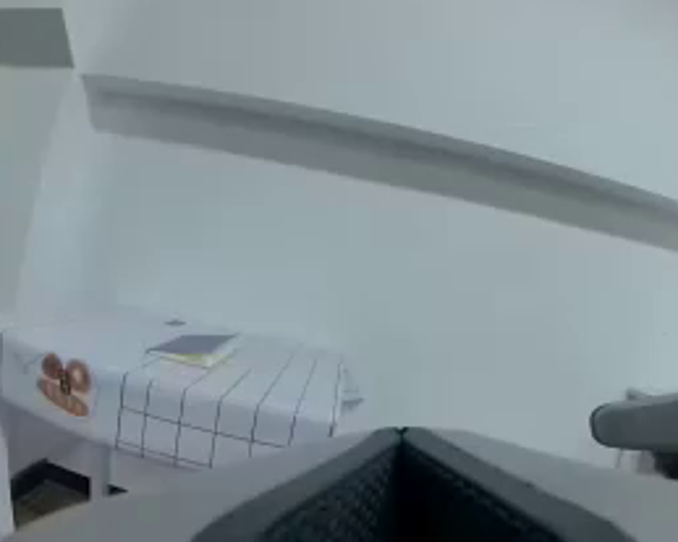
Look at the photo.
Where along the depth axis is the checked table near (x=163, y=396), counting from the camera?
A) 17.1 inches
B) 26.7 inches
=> B
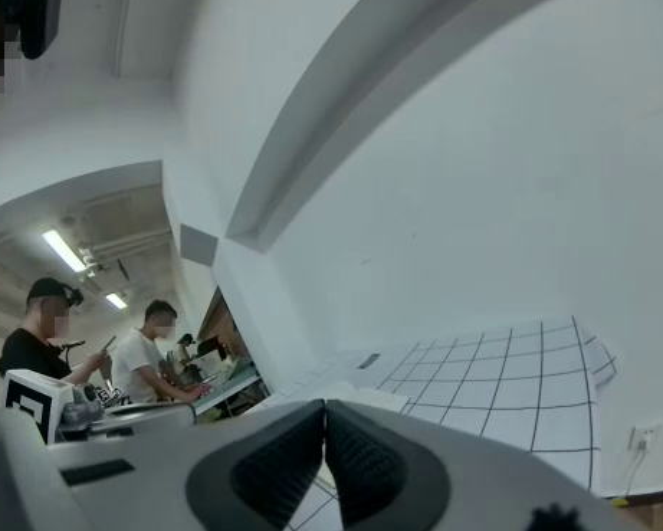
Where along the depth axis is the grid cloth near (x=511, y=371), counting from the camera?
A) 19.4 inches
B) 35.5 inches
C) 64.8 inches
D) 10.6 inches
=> D
